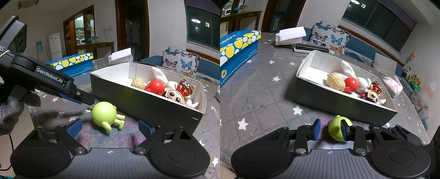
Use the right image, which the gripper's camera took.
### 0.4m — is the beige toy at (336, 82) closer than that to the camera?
Yes

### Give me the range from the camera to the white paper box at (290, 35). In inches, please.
Depth: 14.5in.

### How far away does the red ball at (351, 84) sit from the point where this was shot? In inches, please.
I'd say 12.1in.

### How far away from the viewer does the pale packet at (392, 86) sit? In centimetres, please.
Maybe 47.2cm.

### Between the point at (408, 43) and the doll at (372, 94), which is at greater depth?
The point at (408, 43), I'd say.

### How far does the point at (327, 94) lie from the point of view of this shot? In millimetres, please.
I'd estimate 205mm.

